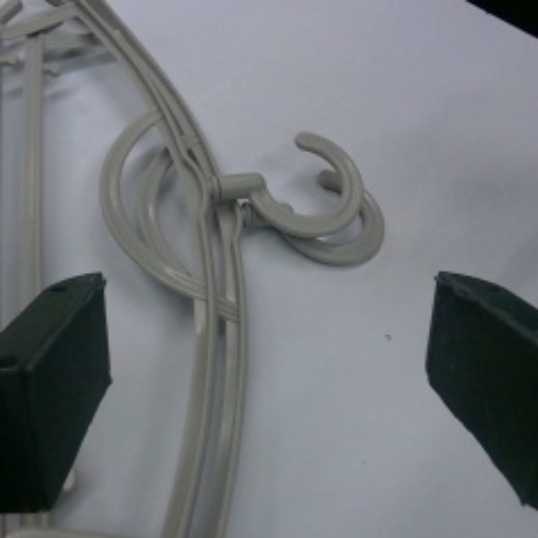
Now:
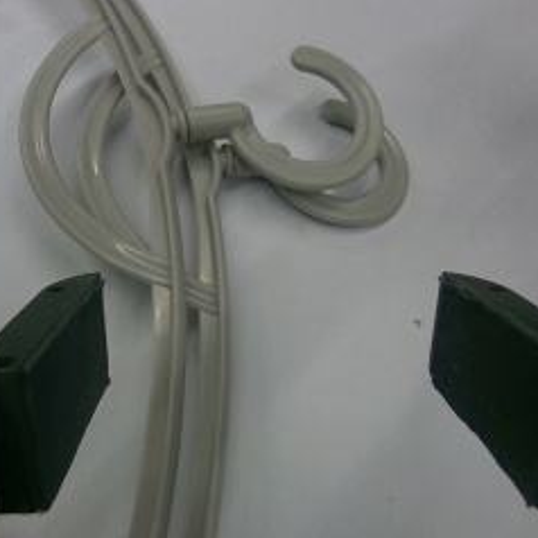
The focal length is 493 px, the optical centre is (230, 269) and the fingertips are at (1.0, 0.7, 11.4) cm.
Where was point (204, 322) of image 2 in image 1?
[229, 328]
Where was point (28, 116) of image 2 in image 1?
[106, 176]
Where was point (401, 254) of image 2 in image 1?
[378, 286]
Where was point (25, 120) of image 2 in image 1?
[104, 179]
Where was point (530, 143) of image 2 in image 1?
[482, 204]
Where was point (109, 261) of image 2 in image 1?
[160, 280]
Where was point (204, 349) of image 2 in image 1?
[229, 347]
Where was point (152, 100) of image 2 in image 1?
[192, 168]
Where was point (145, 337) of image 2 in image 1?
[187, 339]
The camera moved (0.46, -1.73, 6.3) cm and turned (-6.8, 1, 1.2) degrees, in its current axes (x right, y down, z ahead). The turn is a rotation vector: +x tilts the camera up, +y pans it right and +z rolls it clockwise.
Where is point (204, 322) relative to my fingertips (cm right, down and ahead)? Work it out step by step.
In image 1: (229, 328)
Lens distortion: small
Corrected for the turn = (229, 328) rotated by (6.8, -1, -1.2) degrees = (221, 269)
Shift in y = 269 - 322 = -53 px
Pixels from centre = 269 - 269 = 0 px
Depth = (focal length * move down - pixels from centre * move ahead) / shift = (493 * (-1.73) - 0 * 6.3) / (-53) = (-852.89 - 0) / (-53) = -852.89 / (-53) = 16.1 cm
Right of the camera = (x - centre x) * depth / focal length = (204 - 230) * 16.1 / 493 = -0.8 cm
Down from the camera = (y - centre y) * depth / focal length = (322 - 269) * 16.1 / 493 = 1.7 cm
From the fingertips = (right, down, depth) - fingertips = (-0.8, 1.7, 16.1) - (1.0, 0.7, 11.4) = (-1.8, 1.0, 4.7) cm
If I closed now, would that point be between the fingertips? no
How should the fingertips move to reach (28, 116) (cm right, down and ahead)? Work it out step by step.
In image 1: (106, 176)
Lens distortion: small
Corrected for the turn = (106, 176) rotated by (6.8, -1, -1.2) degrees = (90, 116)
Shift in x = 90 - 28 = 62 px
Pixels from centre = 90 - 230 = -140 px
Depth = (focal length * move right - pixels from centre * move ahead) / shift = (493 * 0.46 - (-140) * 6.3) / 62 = (226.78 - (-882)) / 62 = 1108.78 / 62 = 17.9 cm
Right of the camera = (x - centre x) * depth / focal length = (28 - 230) * 17.9 / 493 = -7.3 cm
Down from the camera = (y - centre y) * depth / focal length = (116 - 269) * 17.9 / 493 = -5.6 cm
From the fingertips = (right, down, depth) - fingertips = (-7.3, -5.6, 17.9) - (1.0, 0.7, 11.4) = (-8.3, -6.3, 6.5) cm
If I closed now, would that point be between the fingertips? no
